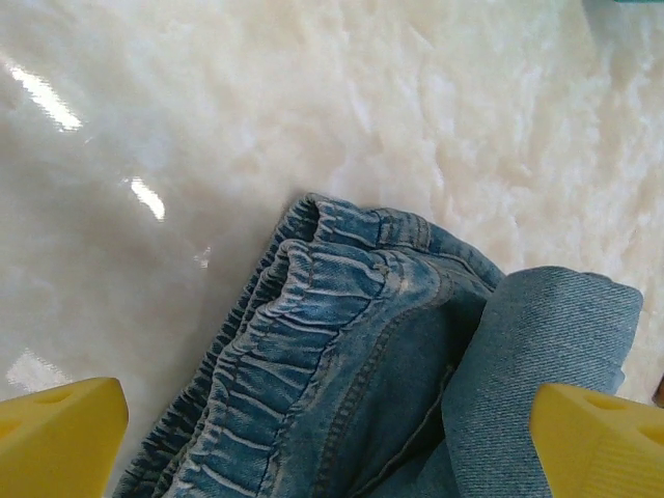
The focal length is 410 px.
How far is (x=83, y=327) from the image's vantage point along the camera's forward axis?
7.09 inches

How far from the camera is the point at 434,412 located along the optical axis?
0.181 m

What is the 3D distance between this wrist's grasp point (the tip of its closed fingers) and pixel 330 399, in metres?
0.087

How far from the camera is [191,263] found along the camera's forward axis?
7.77 inches

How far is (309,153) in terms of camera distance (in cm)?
21.6

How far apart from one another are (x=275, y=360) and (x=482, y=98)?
0.703 feet

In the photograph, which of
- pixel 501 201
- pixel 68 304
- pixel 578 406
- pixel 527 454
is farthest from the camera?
pixel 501 201

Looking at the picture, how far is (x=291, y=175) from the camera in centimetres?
21.3

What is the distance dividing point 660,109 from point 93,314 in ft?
1.589

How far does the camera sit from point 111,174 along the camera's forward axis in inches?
6.84

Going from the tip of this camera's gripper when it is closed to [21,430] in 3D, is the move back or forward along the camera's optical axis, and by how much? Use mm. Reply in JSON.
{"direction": "back", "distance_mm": 26}

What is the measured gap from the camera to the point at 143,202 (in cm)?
18.2

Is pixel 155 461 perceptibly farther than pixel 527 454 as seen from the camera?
Yes

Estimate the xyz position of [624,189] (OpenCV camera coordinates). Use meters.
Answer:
(0.276, -0.058, 0.373)

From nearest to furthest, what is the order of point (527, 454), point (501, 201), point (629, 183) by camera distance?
point (527, 454), point (501, 201), point (629, 183)

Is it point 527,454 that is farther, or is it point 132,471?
point 132,471

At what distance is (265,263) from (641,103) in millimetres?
371

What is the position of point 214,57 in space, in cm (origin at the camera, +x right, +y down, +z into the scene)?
(-5.0, -8.8, 18.4)

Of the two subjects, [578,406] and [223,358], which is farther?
[223,358]

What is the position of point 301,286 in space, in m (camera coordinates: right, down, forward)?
(-0.010, 0.014, 0.165)

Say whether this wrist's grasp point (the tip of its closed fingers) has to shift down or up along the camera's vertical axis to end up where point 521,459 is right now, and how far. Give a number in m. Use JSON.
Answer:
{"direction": "down", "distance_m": 0.037}

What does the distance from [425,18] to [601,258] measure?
0.934ft

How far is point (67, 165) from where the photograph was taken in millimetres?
165

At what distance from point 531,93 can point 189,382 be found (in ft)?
0.957

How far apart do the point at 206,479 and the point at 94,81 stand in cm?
16.9

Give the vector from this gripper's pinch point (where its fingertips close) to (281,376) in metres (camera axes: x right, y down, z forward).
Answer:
(-0.019, 0.018, 0.080)

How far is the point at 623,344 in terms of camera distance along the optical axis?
14.8cm
